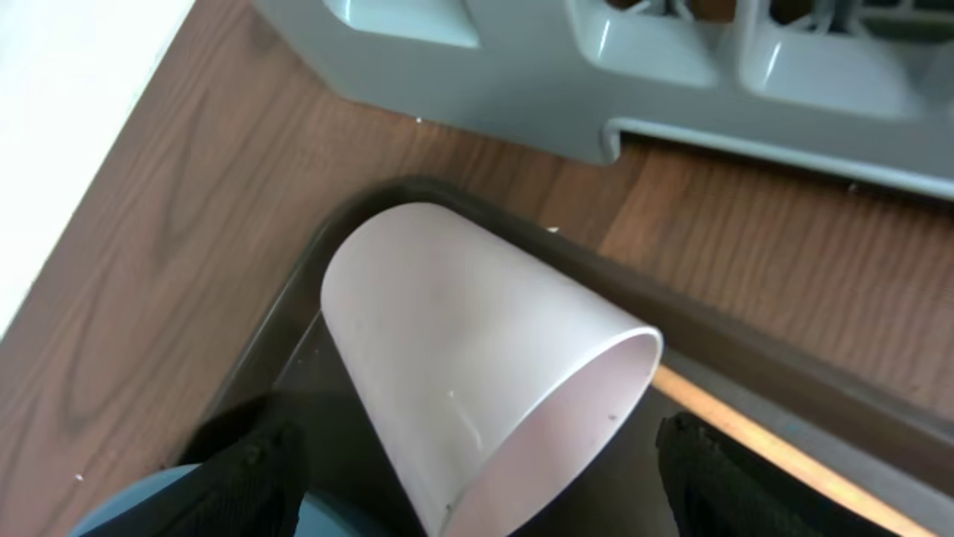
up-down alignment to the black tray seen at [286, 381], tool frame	Down 6 cm
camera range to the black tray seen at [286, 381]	21 cm
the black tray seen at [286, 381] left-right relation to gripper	Left
